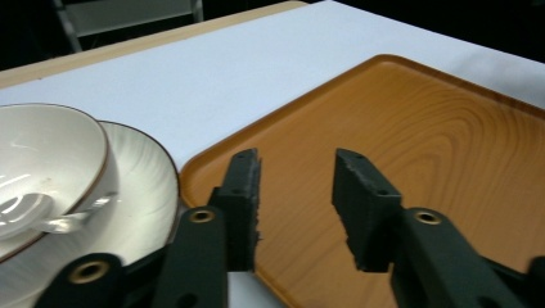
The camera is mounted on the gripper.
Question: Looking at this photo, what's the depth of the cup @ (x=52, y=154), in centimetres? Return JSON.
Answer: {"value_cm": 18.0}

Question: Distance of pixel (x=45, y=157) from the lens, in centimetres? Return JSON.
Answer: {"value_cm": 18.0}

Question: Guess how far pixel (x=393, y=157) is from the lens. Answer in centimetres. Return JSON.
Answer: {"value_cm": 26.6}

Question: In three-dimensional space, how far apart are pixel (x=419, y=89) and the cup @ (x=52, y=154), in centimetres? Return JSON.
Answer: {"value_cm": 39.7}

